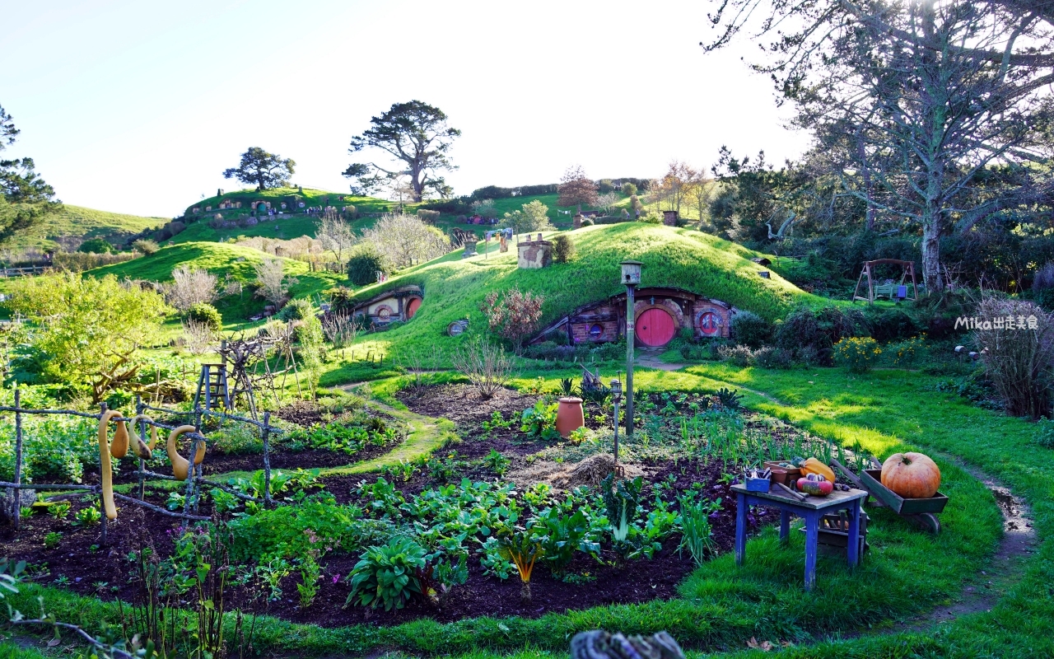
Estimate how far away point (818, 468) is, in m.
5.56
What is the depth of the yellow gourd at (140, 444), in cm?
384.0
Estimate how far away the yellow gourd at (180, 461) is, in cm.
370.5
